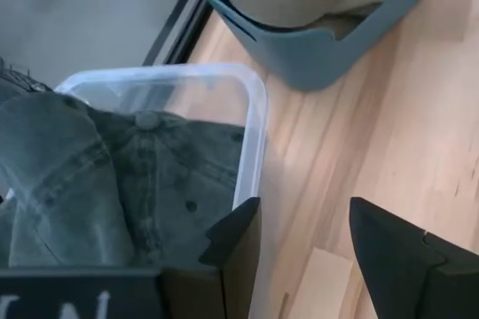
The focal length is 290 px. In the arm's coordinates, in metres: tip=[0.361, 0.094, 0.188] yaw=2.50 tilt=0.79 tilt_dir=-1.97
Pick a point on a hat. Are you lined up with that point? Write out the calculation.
Hat: at (70, 143)
Spot straight below the gripper: (339, 257)
Gap right in the image ~ -0.131 m
Gap up in the image ~ 0.047 m
Image right, in the arm's axes = (cos(yaw), sin(yaw)) = (cos(2.50), sin(2.50)) = (-0.801, 0.598)
Image up, in the arm's axes = (-sin(yaw), cos(yaw)) = (-0.598, -0.801)
Move = gap right * image right + gap up * image up = -0.131 * (-0.801, 0.598) + 0.047 * (-0.598, -0.801) = (0.077, -0.116) m
Goal = tip + move = (0.361, 0.094) + (0.077, -0.116) = (0.438, -0.022) m
Distance to move = sqrt(0.077**2 + (-0.116)**2) = 0.139 m
Lined up (within 0.02 m)? 0.139 >= 0.02, so no
